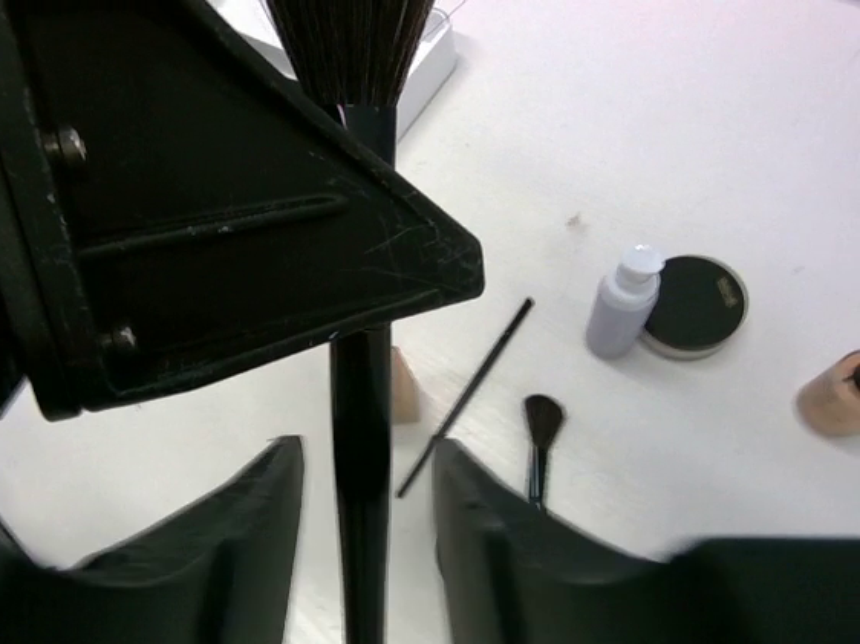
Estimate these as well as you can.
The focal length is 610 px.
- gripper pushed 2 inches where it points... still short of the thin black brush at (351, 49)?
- nope
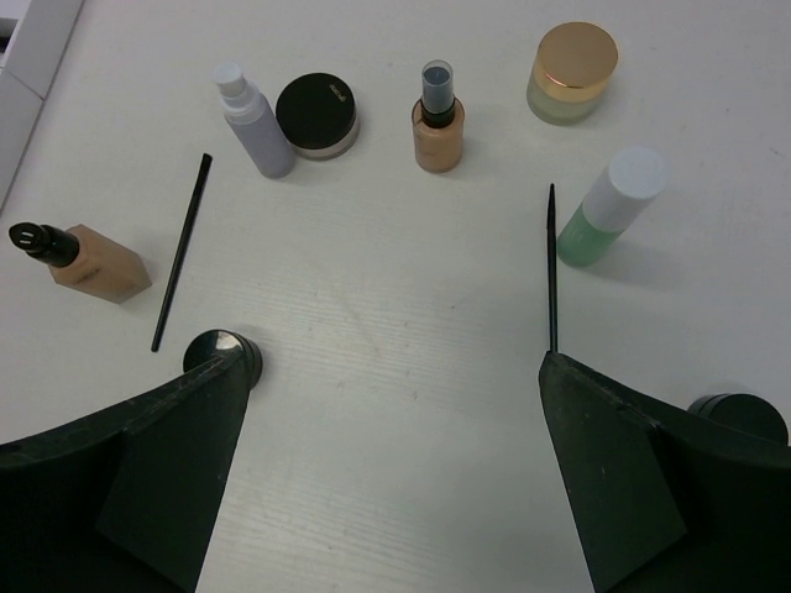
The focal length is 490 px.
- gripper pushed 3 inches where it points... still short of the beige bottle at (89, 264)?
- yep
